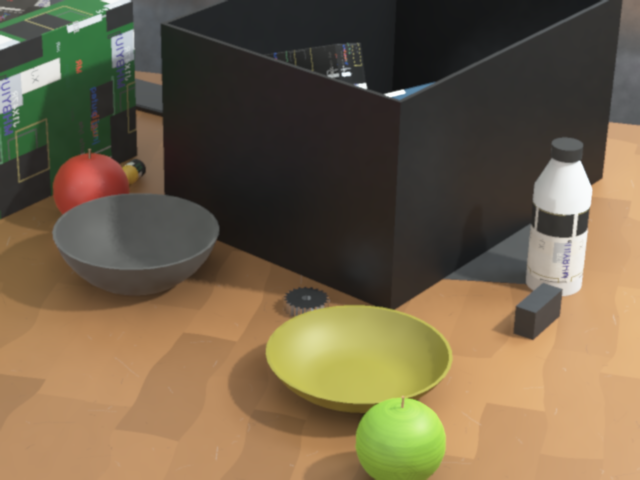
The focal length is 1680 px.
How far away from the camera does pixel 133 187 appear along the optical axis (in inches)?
72.73

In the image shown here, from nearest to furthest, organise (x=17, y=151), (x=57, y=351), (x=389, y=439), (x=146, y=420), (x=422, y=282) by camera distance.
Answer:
1. (x=389, y=439)
2. (x=146, y=420)
3. (x=57, y=351)
4. (x=422, y=282)
5. (x=17, y=151)

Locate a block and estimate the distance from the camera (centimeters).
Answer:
(537,311), 156.7 centimeters

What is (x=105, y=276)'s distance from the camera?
1.584m

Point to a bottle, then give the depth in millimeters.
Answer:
(560, 220), 1614 millimeters

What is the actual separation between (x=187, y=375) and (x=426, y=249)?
0.279 metres

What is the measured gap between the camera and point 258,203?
168.2cm

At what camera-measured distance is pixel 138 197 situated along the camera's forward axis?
171.3cm

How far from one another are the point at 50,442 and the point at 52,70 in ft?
1.637

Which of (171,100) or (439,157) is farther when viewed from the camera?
(171,100)

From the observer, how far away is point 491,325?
160.1 centimetres

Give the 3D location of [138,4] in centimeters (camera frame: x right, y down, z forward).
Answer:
(-25.5, -33.1, 235.2)

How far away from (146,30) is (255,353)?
933mm

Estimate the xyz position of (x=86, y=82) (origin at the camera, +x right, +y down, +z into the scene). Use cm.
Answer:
(-25.3, -17.0, 181.2)

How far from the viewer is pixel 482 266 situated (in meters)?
1.704

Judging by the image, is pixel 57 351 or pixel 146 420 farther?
pixel 57 351

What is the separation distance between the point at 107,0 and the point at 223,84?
0.249m

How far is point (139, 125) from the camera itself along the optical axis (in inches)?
78.57

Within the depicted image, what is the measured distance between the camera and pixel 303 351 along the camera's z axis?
152.7 centimetres
